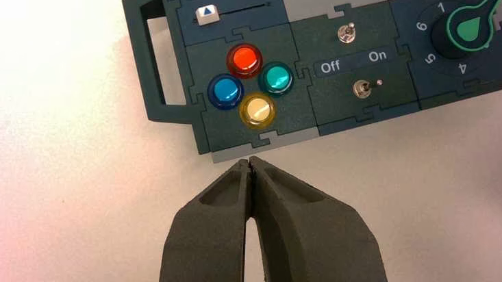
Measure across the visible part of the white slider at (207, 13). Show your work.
Real size ≈ 2.0 cm
Endpoints: (196, 17), (218, 11)
Size in pixels = √((218 − 196)² + (17 − 11)²) = 23 px
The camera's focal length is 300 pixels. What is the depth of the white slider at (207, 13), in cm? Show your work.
Depth = focal length × real size / size in pixels = 300 × 2.0 / 23 = 26.1 cm
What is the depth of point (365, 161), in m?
0.352
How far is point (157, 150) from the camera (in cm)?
31.1
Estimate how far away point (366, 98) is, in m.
0.272
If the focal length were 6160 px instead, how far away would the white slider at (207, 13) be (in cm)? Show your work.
Depth = focal length × real size / size in pixels = 6160 × 2.0 / 23 = 535.7 cm
